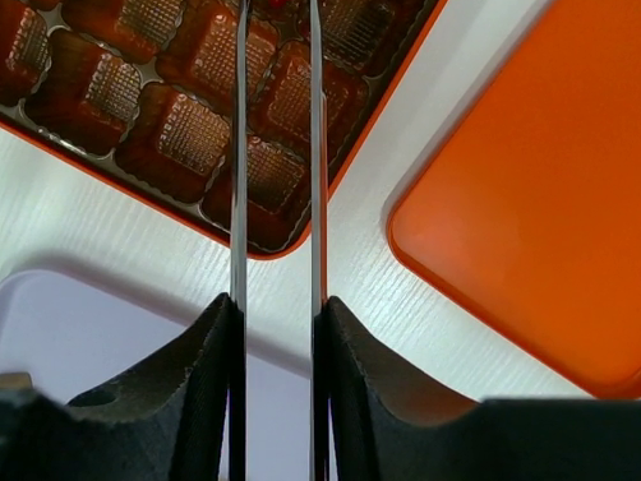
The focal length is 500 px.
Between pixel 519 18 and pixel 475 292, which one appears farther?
pixel 475 292

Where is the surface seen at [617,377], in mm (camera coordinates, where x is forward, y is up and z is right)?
(304, -81, 175)

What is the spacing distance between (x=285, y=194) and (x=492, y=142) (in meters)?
0.11

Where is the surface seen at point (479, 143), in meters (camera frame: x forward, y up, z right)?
(0.263, 0.050, 0.082)

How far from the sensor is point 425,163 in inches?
10.51

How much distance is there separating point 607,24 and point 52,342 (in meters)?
0.34

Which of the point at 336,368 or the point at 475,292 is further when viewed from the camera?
the point at 475,292

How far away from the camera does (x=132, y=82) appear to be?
0.799ft

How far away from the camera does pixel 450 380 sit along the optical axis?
305 millimetres

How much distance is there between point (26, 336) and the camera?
11.31 inches

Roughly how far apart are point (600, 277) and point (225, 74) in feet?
0.76

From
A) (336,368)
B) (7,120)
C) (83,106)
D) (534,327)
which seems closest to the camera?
(336,368)

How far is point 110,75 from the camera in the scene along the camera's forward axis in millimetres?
243

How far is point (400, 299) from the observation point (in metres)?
0.29

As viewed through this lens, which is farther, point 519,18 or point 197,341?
point 519,18

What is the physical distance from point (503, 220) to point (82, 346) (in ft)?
0.83

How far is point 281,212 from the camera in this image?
0.859 feet

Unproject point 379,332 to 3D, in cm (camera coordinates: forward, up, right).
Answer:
(29.4, -5.4, 3.4)

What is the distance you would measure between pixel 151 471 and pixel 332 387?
0.232 ft

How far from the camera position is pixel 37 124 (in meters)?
0.21

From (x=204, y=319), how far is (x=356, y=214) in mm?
159

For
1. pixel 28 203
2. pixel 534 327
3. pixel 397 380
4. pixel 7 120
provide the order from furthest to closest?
pixel 534 327
pixel 28 203
pixel 7 120
pixel 397 380

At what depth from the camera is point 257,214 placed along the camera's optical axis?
0.26 meters
